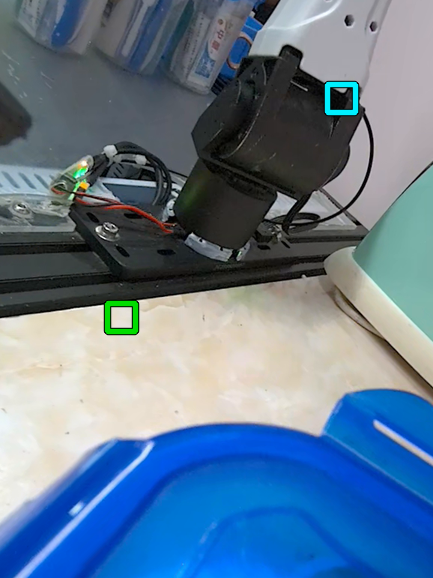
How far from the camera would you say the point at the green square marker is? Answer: approximately 12.9 inches
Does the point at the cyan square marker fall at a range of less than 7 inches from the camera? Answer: no
